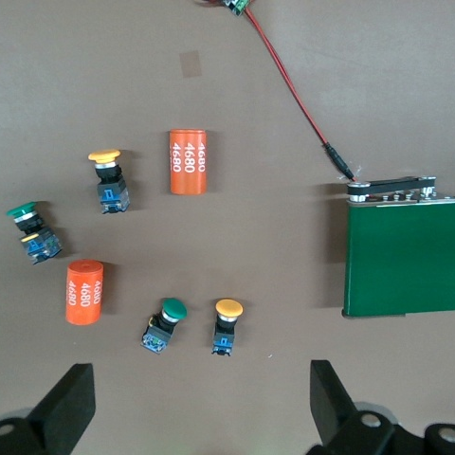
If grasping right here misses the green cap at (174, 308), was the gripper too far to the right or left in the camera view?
Right.
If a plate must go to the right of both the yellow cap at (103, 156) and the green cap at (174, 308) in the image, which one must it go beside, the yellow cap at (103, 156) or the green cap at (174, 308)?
The green cap.
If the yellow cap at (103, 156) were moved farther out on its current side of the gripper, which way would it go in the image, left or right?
Left.
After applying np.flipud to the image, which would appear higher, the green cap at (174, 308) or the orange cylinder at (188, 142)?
The green cap.
